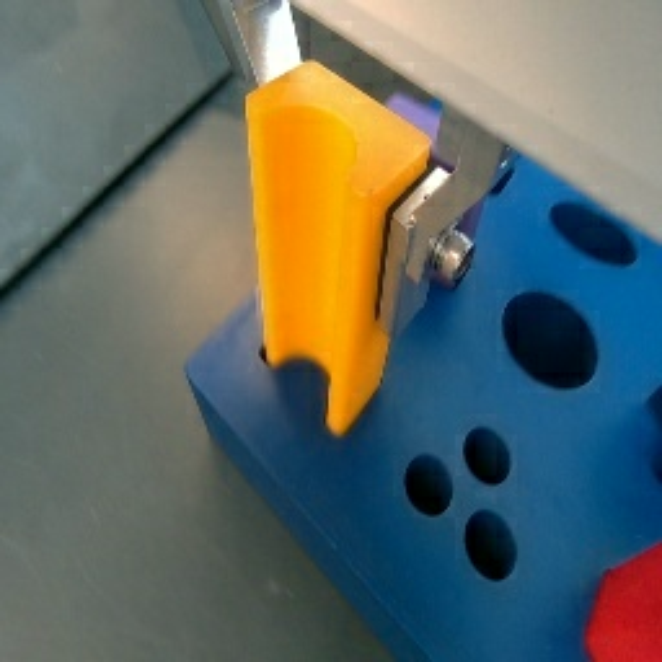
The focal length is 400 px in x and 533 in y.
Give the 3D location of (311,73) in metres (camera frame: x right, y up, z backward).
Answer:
(-0.004, 0.062, -0.129)

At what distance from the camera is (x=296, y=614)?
18.0 cm

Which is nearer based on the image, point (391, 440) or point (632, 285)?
point (391, 440)

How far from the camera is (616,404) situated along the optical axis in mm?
170

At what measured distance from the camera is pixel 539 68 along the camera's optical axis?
0.06m

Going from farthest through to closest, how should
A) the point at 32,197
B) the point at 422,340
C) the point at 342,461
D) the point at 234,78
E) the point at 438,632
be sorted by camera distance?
the point at 234,78, the point at 32,197, the point at 422,340, the point at 342,461, the point at 438,632

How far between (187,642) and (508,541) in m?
0.14

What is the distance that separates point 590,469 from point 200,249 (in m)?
0.24

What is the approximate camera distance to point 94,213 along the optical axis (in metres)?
0.30

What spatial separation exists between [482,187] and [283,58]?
7.5cm

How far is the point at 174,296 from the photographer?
0.26 metres

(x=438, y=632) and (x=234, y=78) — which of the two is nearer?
(x=438, y=632)

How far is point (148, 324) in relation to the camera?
0.831ft

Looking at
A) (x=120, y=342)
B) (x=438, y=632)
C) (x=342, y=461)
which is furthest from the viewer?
(x=120, y=342)

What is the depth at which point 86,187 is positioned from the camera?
0.963 feet

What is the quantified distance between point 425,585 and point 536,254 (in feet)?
0.47

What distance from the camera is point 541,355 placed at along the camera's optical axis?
221mm

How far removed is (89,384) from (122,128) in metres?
0.17

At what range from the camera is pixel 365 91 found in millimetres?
333

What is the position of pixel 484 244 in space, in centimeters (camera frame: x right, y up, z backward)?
(8.6, 3.5, -21.4)

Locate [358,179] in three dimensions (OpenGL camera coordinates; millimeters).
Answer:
(9, 30, -106)

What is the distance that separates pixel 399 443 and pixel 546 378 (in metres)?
0.11

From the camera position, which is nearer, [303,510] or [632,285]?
[303,510]
